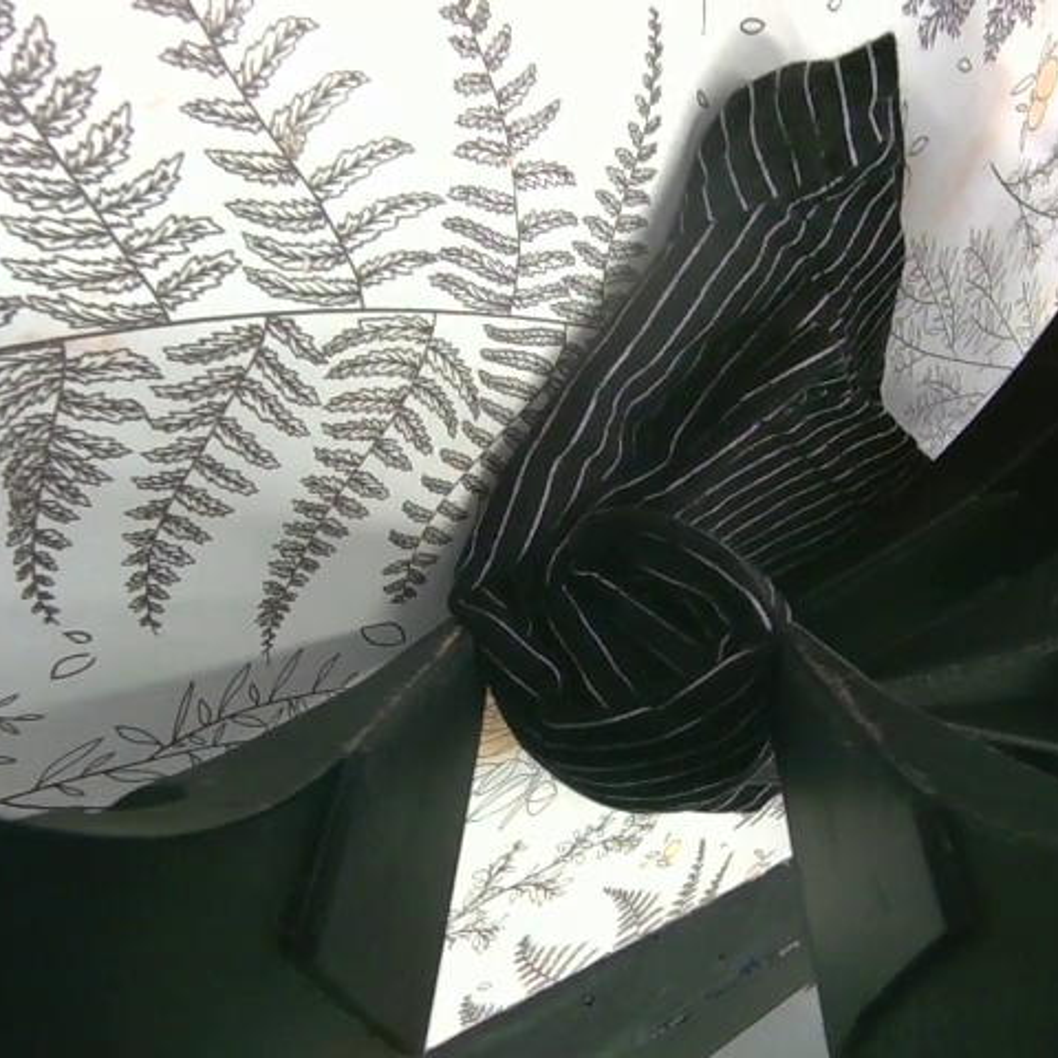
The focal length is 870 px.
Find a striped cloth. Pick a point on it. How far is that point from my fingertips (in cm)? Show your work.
Where the fingertips would meet: pixel (622, 641), depth: about 14.9 cm
Striped cloth: pixel (715, 463), depth: about 16.2 cm
Ahead = object depth - fingertip depth = 16.2 - 14.9 = 1.3 cm
Right of the fingertips: about 1.7 cm
Down from the fingertips: about -3.2 cm
Distance = sqrt(ahead^2 + right^2 + down^2) = sqrt(1.3^2 + 1.7^2 + (-3.2)^2) = 3.8 cm
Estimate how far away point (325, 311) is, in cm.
11.4
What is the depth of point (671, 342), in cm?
15.0
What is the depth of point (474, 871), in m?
0.20
